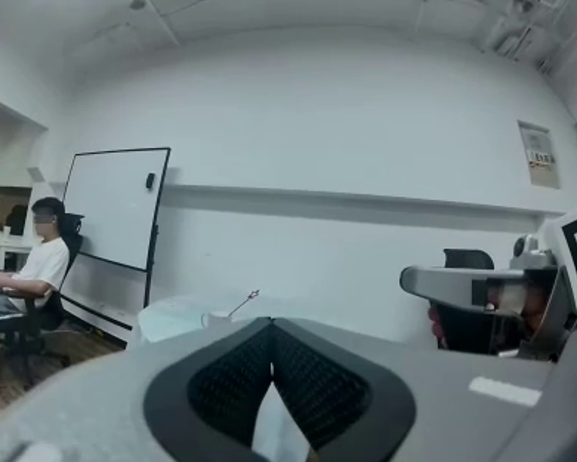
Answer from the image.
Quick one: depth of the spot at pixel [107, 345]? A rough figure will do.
1.61 meters
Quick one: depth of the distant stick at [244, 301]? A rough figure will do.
1.33 meters
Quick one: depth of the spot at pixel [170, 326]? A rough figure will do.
0.79 meters
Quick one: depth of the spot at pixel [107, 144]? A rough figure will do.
1.73 meters
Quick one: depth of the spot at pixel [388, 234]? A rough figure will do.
1.53 meters
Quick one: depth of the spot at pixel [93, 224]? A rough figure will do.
1.47 meters
